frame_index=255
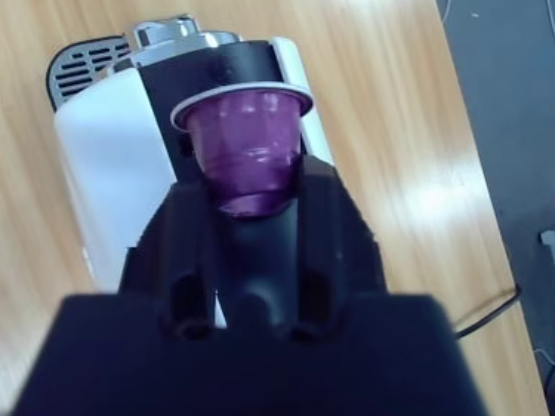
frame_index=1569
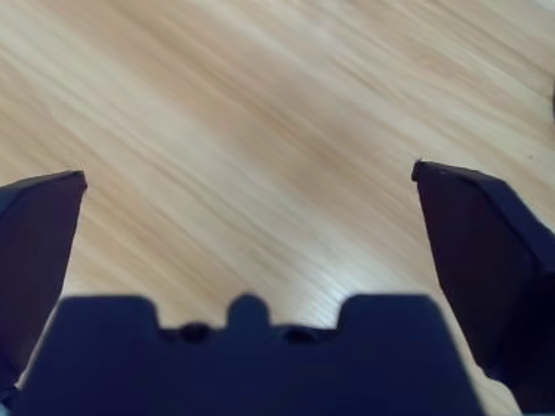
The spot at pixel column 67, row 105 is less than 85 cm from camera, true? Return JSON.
{"estimate": true}
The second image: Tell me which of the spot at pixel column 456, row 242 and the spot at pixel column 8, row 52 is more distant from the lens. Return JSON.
{"estimate": "spot at pixel column 8, row 52"}
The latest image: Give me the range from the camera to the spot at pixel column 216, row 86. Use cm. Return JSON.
{"estimate_cm": 34.4}
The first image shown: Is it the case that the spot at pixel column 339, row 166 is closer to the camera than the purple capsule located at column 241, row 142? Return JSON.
{"estimate": false}
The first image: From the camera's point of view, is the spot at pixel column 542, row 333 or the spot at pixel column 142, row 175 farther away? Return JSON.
{"estimate": "spot at pixel column 542, row 333"}
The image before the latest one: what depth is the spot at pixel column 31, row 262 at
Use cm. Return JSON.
{"estimate_cm": 30.6}
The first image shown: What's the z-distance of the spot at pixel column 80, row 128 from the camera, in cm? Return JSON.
{"estimate_cm": 14.3}
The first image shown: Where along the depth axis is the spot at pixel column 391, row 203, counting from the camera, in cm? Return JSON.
{"estimate_cm": 44.9}
